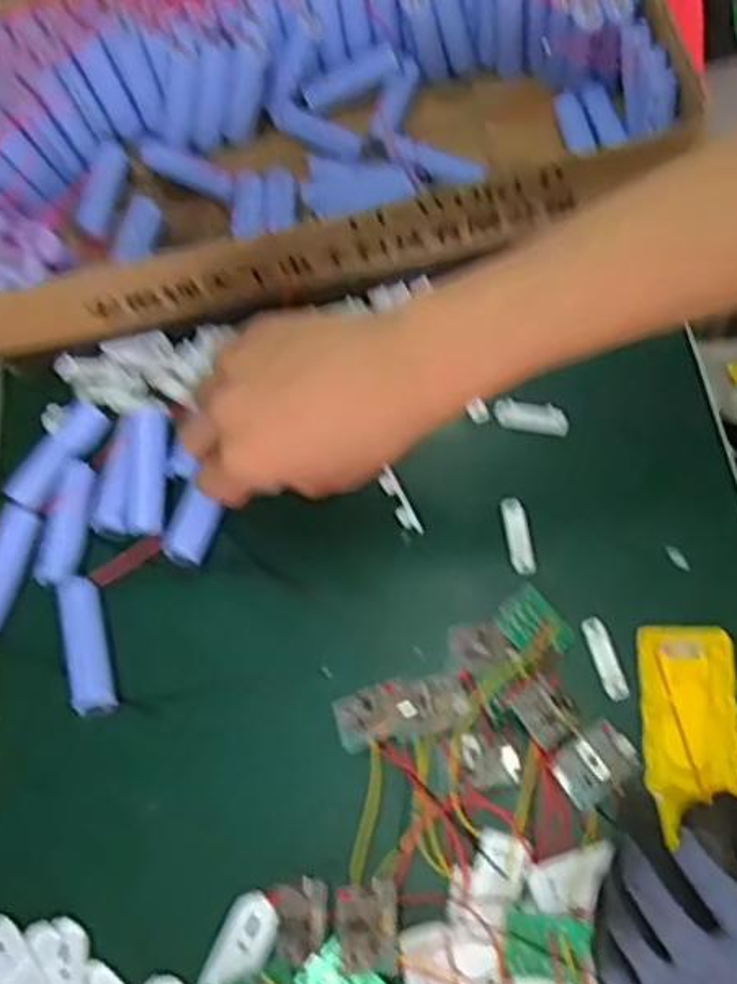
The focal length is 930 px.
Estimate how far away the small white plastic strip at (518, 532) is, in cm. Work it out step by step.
Edges: (510, 497), (526, 576)
Physical span ≈ 4.2 cm
Span in pixels = √((526 - 510)² + (576 - 497)²) = 81 px
Depth = focal length × physical span / span in pixels = 930 × 4.2 / 81 = 48.2 cm
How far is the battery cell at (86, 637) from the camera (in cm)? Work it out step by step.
Edges: (76, 575), (97, 714)
Physical span ≈ 7.1 cm
Span in pixels = √((97 - 76)² + (714 - 575)²) = 141 px
Depth = focal length × physical span / span in pixels = 930 × 7.1 / 141 = 46.8 cm
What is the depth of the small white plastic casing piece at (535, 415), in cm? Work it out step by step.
Edges: (493, 413), (569, 423)
Physical span ≈ 4.3 cm
Span in pixels = √((569 - 493)² + (423 - 413)²) = 77 px
Depth = focal length × physical span / span in pixels = 930 × 4.3 / 77 = 51.9 cm
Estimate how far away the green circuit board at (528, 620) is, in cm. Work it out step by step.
Edges: (511, 594), (562, 653)
Physical span ≈ 3.8 cm
Span in pixels = √((562 - 511)² + (653 - 594)²) = 78 px
Depth = focal length × physical span / span in pixels = 930 × 3.8 / 78 = 45.3 cm
